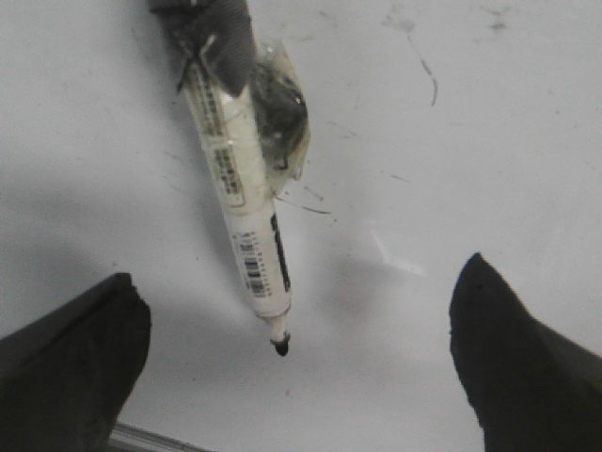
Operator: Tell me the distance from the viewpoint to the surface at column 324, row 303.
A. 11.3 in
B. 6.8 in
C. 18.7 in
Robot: B
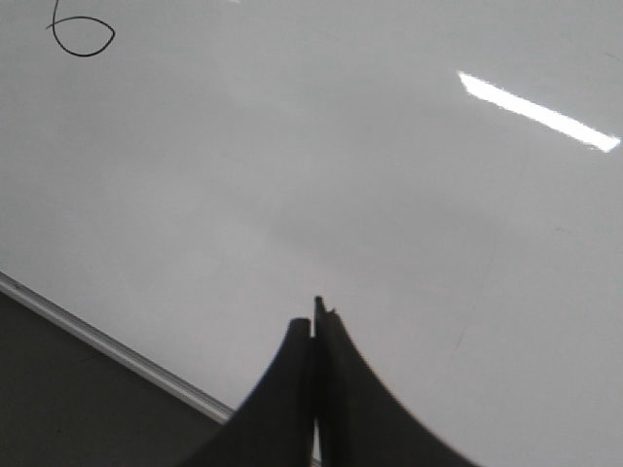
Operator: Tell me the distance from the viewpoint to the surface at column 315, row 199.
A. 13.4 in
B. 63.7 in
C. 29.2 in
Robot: A
